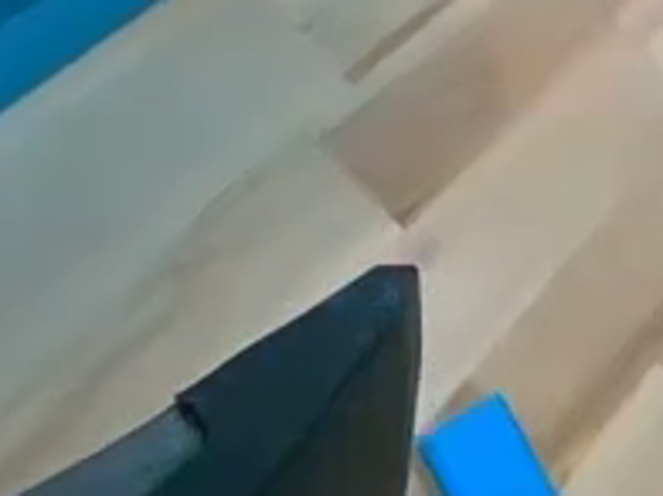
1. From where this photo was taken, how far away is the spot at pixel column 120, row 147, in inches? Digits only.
12.7
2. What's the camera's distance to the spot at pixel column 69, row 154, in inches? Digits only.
12.5
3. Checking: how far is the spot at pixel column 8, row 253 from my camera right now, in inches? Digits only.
12.1
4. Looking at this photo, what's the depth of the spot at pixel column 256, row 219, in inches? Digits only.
12.9
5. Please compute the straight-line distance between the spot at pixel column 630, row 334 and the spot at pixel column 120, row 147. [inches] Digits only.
6.5
